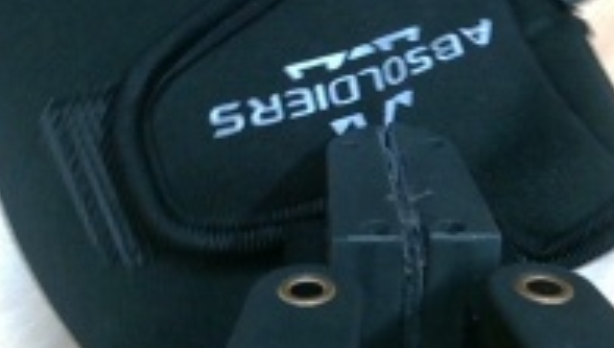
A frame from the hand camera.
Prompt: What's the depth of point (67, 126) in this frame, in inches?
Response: 4.1

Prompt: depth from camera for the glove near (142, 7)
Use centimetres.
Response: 11.7

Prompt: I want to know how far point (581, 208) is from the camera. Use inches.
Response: 4.5

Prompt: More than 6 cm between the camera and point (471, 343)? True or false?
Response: true

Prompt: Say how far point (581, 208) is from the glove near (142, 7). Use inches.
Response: 3.2

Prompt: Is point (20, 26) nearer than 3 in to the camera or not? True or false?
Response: false

